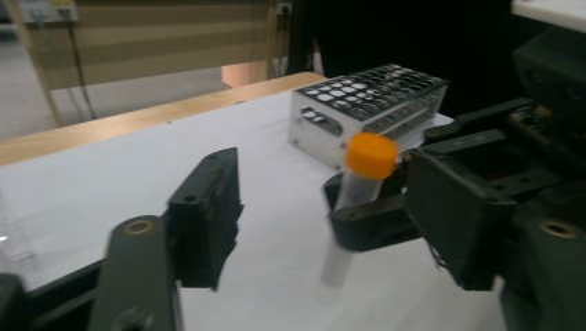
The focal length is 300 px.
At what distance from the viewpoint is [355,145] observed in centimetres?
12.5

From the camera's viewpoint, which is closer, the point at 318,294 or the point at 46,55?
the point at 318,294

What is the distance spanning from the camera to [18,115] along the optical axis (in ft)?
5.668

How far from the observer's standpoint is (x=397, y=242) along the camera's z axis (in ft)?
0.454

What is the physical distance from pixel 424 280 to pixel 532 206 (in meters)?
0.158

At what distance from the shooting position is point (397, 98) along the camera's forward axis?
378mm

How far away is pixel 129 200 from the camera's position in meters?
0.293

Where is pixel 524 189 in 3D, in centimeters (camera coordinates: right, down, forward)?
(9.3, 1.0, 11.9)

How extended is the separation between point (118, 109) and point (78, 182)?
5.967 ft

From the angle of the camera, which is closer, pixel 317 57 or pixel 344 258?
pixel 344 258

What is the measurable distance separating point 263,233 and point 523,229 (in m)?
0.225

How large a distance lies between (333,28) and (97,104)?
1.535 m

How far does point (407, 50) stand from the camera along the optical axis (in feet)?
3.674

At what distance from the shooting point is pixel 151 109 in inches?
19.38

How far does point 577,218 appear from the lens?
0.360 ft

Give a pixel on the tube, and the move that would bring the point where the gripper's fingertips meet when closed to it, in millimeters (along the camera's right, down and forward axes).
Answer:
(360, 188), offset (20, 8, 22)

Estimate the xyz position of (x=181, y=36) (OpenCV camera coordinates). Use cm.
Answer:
(-54.5, -63.6, 147.1)

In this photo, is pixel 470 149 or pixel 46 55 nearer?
pixel 470 149
